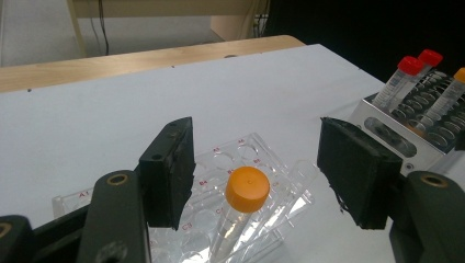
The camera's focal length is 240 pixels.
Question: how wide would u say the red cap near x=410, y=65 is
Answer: 2.2 cm

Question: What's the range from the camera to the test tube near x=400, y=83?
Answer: 26.6 cm

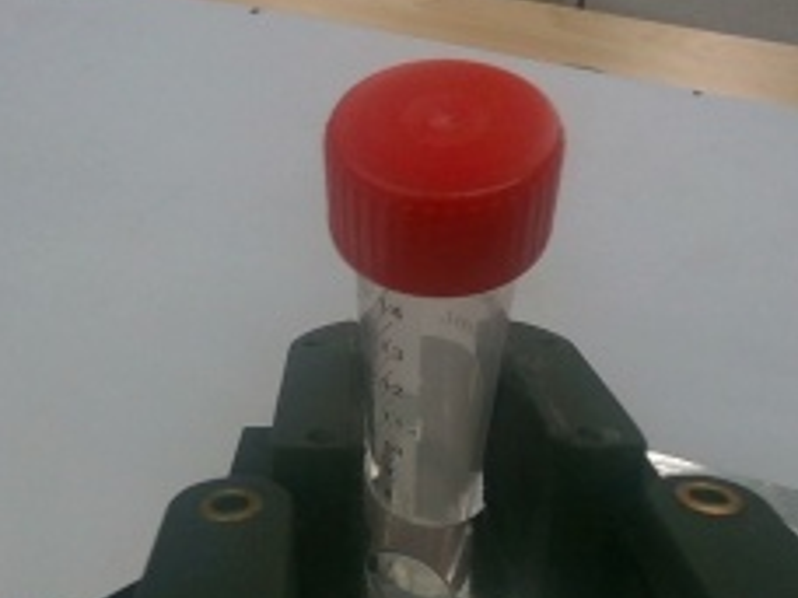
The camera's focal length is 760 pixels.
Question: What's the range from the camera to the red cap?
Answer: 5.9 cm

